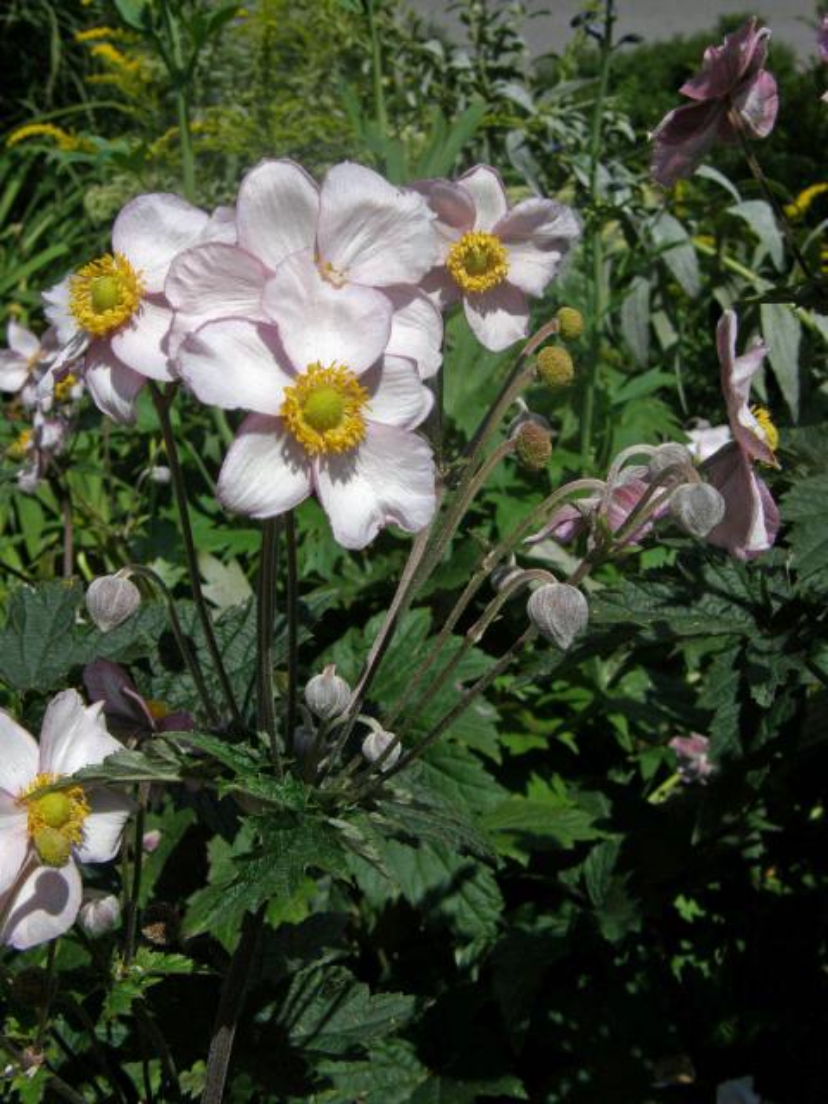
The physical width of the white anemone flower located at (318,407) comes out to 0.065 meters.
Judging by eye, the white anemone flower located at (318,407) is 0.394 meters from the camera.
The pink-tinged petal located at (326,318) is approximately 0.031 meters in width.
The real-world width of the yellow stamen ring located at (326,409) is close to 0.020 meters.
